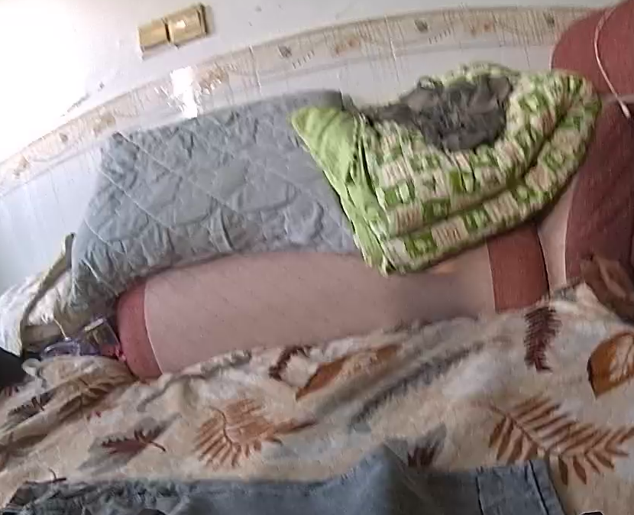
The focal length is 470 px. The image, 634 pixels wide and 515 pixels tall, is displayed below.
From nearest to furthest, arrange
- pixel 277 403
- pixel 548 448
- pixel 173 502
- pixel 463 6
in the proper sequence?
pixel 548 448, pixel 173 502, pixel 277 403, pixel 463 6

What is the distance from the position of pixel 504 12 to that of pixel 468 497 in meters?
1.011

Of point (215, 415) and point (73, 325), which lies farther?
point (73, 325)

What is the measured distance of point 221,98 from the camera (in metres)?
1.030

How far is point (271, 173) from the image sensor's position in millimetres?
805

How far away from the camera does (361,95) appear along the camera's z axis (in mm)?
995

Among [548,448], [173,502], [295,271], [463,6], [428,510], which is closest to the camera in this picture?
[428,510]

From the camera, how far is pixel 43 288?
0.913m

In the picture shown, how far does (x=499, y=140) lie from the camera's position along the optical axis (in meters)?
0.667

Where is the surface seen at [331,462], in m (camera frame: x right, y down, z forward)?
(0.013, 0.210, 0.451)

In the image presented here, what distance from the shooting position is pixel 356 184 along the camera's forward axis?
69.8cm

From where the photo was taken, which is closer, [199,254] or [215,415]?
[215,415]

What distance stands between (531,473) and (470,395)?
151 millimetres

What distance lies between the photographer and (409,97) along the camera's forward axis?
0.842 metres

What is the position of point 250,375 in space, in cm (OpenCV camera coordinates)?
(-10.6, 18.1, 71.4)

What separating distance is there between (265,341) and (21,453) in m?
0.471

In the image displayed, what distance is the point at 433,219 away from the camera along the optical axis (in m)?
0.665

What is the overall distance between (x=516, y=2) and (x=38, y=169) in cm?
124.5

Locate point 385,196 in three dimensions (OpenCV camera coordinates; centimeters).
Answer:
(9.5, -8.8, 66.1)

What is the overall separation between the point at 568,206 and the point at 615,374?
13.63 inches

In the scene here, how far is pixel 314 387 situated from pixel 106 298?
0.506m

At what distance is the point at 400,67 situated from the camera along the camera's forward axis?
38.29 inches

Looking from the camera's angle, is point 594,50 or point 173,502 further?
point 594,50
